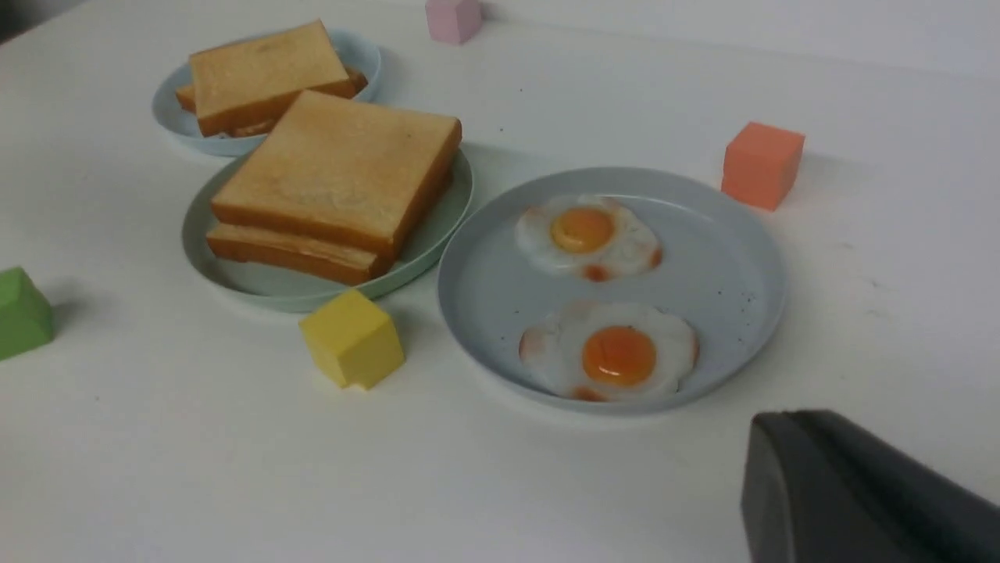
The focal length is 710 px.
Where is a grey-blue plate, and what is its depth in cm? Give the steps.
Pixel: (716, 282)
Edges: (438, 280), (784, 301)
Apparent size = sqrt((784 - 438)**2 + (301 - 280)**2) = 347 px
Physical size ~ 18.4 cm
Distance = focal length * physical size / apparent size = 710 * 18.4 / 347 = 37.6 cm
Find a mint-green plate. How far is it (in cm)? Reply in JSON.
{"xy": [276, 288], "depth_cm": 43.0}
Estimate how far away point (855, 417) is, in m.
0.328
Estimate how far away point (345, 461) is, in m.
0.341
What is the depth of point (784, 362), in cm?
35.5
